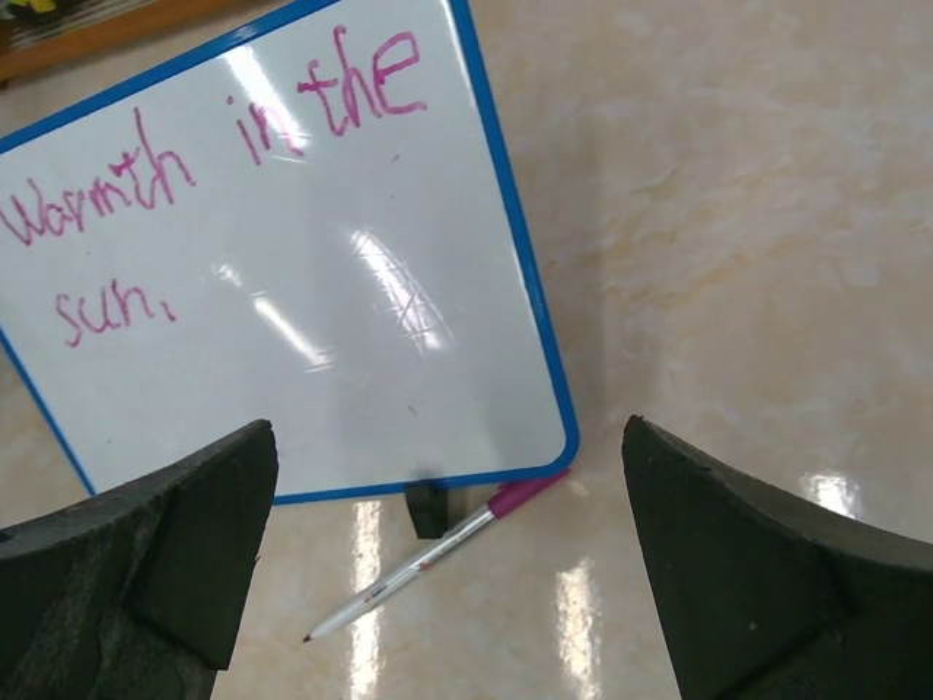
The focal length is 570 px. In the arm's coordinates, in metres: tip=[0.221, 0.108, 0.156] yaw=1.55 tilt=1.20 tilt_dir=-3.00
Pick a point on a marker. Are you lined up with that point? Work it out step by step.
Marker: at (513, 495)
Where the gripper would land if it went straight down: (552, 473)
Gap right in the image ≈ -0.023 m
Gap up in the image ≈ -0.008 m
Image right, in the arm's axes = (cos(yaw), sin(yaw)) = (cos(1.55), sin(1.55)) = (0.021, 1.000)
Image up, in the arm's axes = (-sin(yaw), cos(yaw)) = (-1.000, 0.021)
Move = gap right * image right + gap up * image up = -0.023 * (0.021, 1.000) + (-0.008) * (-1.000, 0.021) = (0.008, -0.023) m
Target = tip + move = (0.221, 0.108) + (0.008, -0.023) = (0.229, 0.085) m
Length of the move = sqrt(0.008^2 + (-0.023)^2) = 0.024 m
Lined up (within 0.02 m)? 0.024 >= 0.02, so no
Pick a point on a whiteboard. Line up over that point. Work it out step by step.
Whiteboard: at (270, 229)
Where the gripper would land if it went straight down: (552, 473)
Gap right in the image ≈ -0.099 m
Gap up in the image ≈ 0.097 m
Image right, in the arm's axes = (cos(yaw), sin(yaw)) = (cos(1.55), sin(1.55)) = (0.021, 1.000)
Image up, in the arm's axes = (-sin(yaw), cos(yaw)) = (-1.000, 0.021)
Move = gap right * image right + gap up * image up = -0.099 * (0.021, 1.000) + 0.097 * (-1.000, 0.021) = (-0.099, -0.097) m
Target = tip + move = (0.221, 0.108) + (-0.099, -0.097) = (0.122, 0.011) m
Length of the move = sqrt((-0.099)^2 + (-0.097)^2) = 0.139 m
Already lined up (within 0.02 m)? 0.139 >= 0.02, so no
